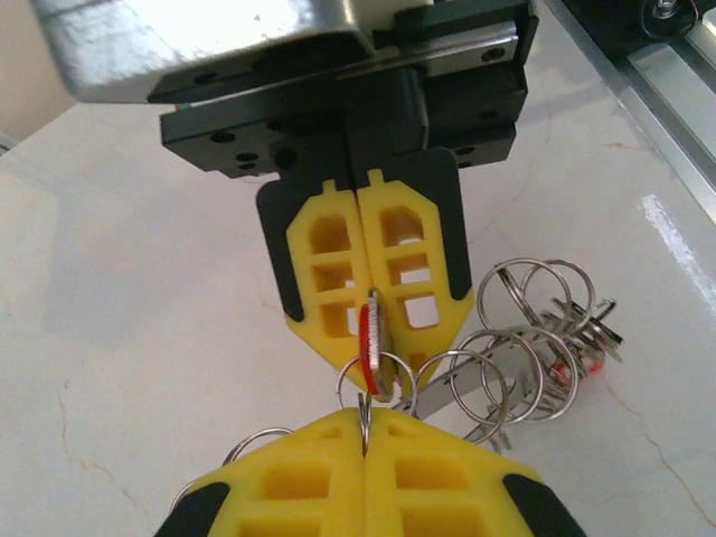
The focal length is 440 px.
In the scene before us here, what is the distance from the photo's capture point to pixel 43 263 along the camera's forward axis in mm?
477

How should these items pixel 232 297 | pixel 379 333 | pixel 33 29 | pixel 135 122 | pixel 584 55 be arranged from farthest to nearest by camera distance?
pixel 33 29
pixel 135 122
pixel 232 297
pixel 584 55
pixel 379 333

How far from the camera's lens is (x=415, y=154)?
0.356 feet

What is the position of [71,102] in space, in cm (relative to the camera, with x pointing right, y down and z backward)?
(-43.7, -25.2, -66.2)

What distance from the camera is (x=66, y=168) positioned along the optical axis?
0.54 meters

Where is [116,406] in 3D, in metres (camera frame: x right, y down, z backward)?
(-0.192, 0.110, -0.346)

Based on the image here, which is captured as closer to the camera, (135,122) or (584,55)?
(584,55)

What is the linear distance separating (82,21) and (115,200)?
0.46 meters

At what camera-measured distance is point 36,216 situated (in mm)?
526

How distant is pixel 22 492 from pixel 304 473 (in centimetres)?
41.3

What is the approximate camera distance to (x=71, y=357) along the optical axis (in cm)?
39.5

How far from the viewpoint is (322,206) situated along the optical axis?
0.376 feet

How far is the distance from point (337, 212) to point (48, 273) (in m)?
0.48

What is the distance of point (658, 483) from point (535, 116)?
0.705 ft

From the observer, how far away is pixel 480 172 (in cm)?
28.6

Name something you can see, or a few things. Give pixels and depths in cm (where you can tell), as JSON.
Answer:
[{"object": "key", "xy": [368, 329], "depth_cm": 10.5}, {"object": "keyring", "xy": [503, 358]}]

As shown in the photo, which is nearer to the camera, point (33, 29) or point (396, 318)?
point (396, 318)

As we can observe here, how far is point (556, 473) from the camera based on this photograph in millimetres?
206
